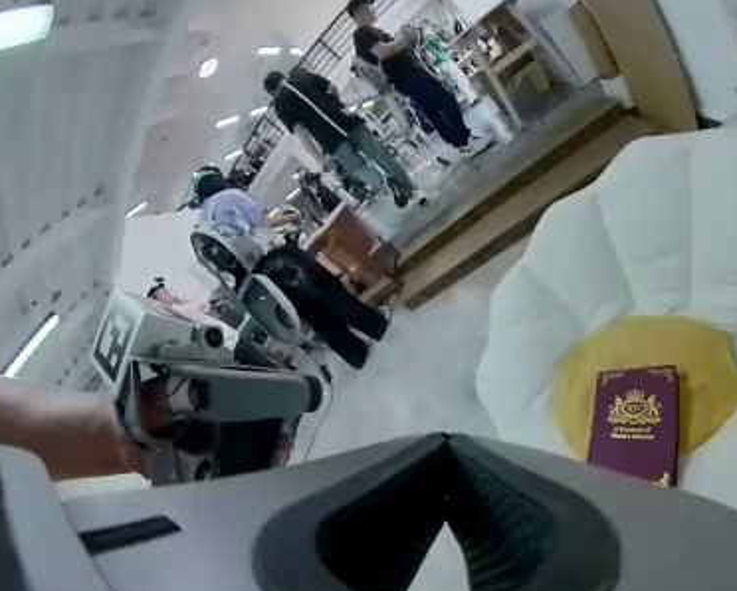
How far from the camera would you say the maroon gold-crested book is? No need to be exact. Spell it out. Thirty-six centimetres.
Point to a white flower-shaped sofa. (698,236)
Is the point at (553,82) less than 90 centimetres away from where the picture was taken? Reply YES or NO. NO.
